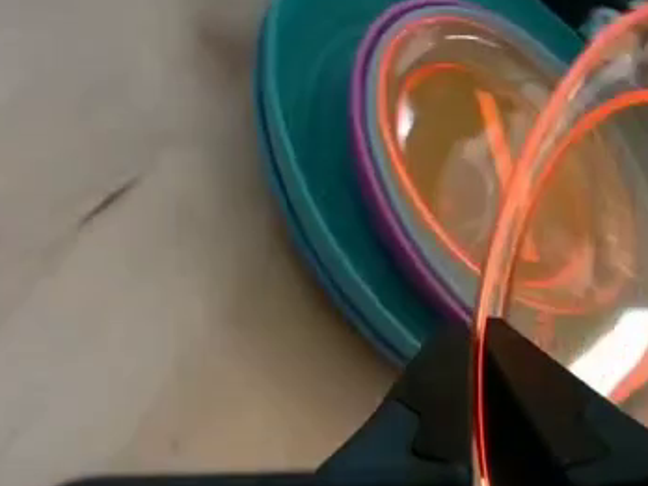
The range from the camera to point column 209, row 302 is 204mm.
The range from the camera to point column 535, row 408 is 68mm.
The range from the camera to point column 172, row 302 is 199mm.
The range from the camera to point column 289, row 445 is 195mm.
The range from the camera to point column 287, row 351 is 210mm.
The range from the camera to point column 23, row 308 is 178mm.
